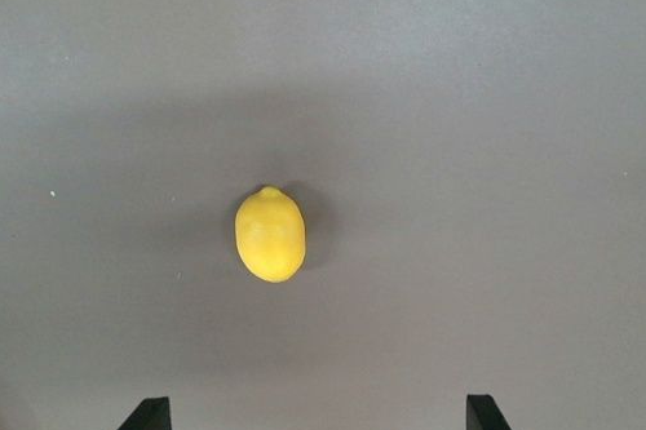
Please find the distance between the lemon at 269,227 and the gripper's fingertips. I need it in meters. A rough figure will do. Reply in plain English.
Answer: The fingertips are 0.30 m from the lemon at 269,227.
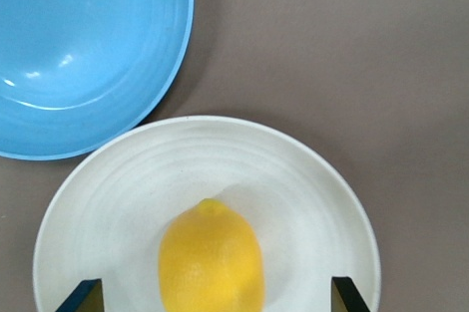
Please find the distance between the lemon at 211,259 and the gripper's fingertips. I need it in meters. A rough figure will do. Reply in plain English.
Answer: The fingertips are 0.05 m from the lemon at 211,259.
